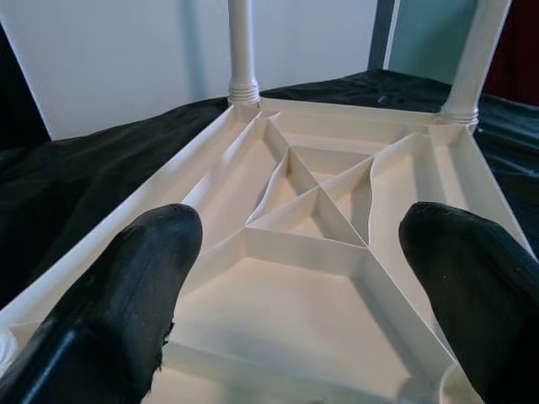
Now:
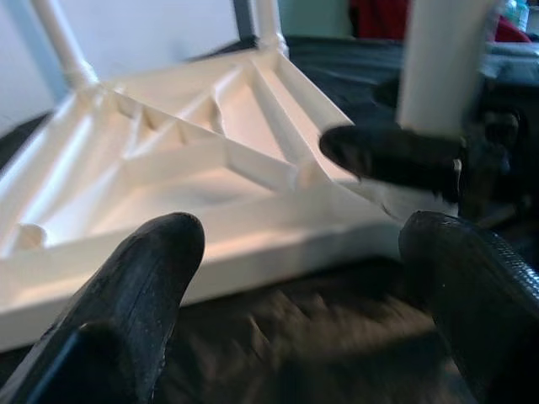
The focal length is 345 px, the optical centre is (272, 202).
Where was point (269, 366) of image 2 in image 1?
out of view
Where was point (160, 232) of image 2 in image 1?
on the gripper
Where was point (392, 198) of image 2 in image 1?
out of view
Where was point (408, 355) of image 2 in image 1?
out of view
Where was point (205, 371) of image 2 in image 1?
out of view
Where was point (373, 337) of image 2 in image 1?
out of view
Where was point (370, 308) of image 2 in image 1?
out of view
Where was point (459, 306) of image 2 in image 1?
on the gripper
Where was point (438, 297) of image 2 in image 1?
on the gripper
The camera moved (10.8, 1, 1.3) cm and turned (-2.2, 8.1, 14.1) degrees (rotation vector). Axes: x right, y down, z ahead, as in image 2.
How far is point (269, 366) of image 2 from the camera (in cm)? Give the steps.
Match in image 1: out of view, so can't triangulate
Estimated depth ≈ 16.0 cm
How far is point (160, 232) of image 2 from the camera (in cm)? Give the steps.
Match in image 1: it moves with the camera, so can't triangulate
Estimated depth ≈ 8.1 cm
